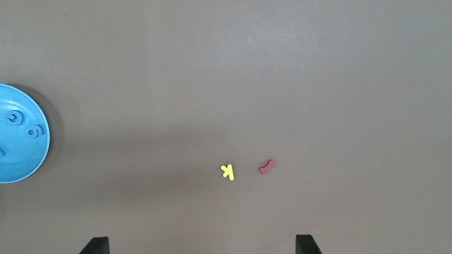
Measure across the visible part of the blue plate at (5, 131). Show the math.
True size ≈ 19.4 cm
Edges: (5, 85), (5, 182)
Apparent size = 182 − 85 = 97 px
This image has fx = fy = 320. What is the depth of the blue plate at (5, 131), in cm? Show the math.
Depth = focal length × true size ÷ apparent size = 320 × 19.4 ÷ 97 = 64.0 cm
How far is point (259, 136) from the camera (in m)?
0.643
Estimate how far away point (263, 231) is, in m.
0.676
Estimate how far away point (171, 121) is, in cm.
63.5
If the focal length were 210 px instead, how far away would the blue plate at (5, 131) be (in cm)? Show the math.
Depth = focal length × true size ÷ apparent size = 210 × 19.4 ÷ 97 = 42.0 cm
